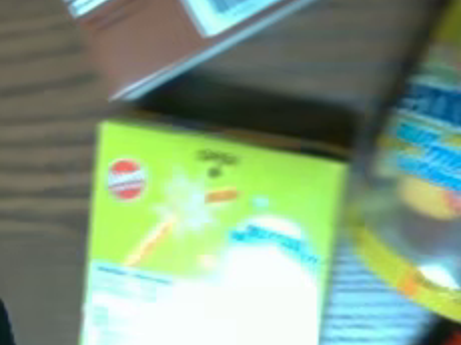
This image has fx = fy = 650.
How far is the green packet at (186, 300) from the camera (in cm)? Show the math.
Real span: about 7.7 cm
Edge pixels: (87, 289), (322, 316)
Apparent span = sqrt((322 - 87)^2 + (316 - 289)^2) = 237 px
Depth = focal length * real span / apparent span = 650 * 7.7 / 237 = 21.1 cm
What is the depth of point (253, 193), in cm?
20.0
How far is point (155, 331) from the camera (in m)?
0.209
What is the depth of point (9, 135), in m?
0.243
